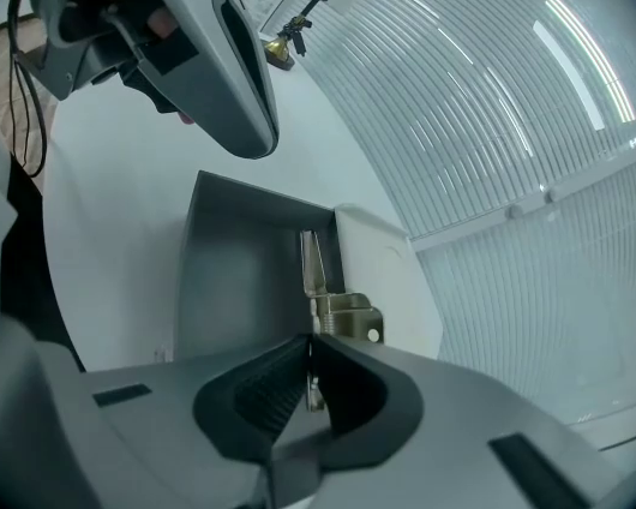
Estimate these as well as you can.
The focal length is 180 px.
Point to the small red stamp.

Not in this picture.

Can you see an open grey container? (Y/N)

Y.

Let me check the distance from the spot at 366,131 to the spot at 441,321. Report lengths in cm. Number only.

63.1

